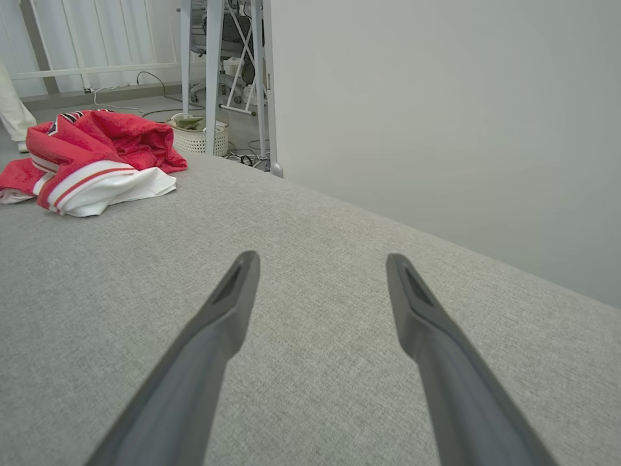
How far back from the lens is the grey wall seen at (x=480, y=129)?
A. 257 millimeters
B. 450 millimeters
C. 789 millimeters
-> B
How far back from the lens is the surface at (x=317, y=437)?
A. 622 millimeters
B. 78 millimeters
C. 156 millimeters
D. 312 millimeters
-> C
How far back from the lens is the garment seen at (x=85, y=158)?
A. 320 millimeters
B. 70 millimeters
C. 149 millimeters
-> A
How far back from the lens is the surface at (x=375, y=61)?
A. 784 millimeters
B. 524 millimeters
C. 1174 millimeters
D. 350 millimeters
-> B
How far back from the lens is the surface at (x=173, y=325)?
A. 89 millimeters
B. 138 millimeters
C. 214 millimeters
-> C
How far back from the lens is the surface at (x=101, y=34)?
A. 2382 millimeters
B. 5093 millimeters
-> A
